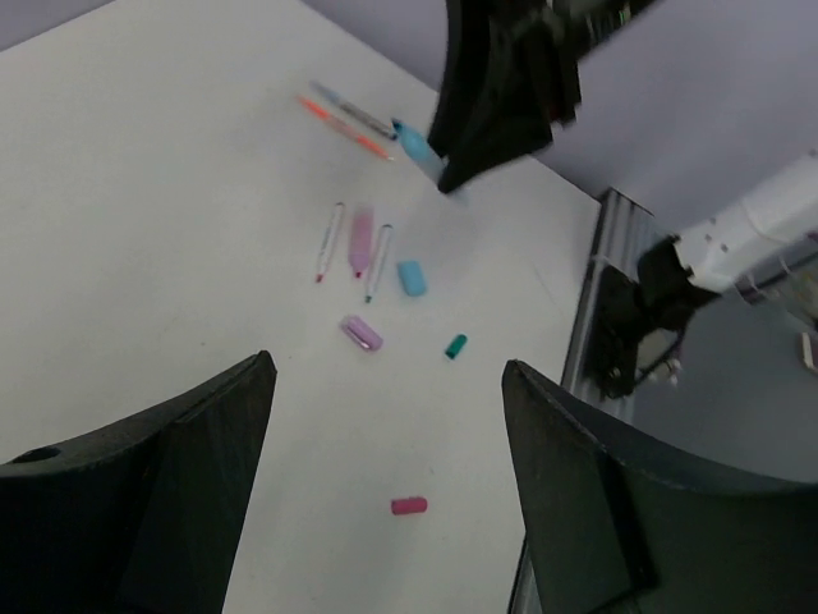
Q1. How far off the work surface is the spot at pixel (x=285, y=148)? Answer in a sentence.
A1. The spot at pixel (x=285, y=148) is 0.0 cm above the work surface.

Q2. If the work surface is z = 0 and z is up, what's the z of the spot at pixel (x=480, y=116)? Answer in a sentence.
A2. Measured up from the work surface, the spot at pixel (x=480, y=116) is at 27.4 cm.

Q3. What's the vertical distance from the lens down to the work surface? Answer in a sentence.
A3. The lens's height over the work surface is 43.8 cm.

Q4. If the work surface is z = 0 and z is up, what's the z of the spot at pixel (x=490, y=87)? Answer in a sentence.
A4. The spot at pixel (x=490, y=87) is 29.3 cm above the work surface.

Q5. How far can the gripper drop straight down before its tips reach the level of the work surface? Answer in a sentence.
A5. The fingertips are 30.9 cm off the work surface.

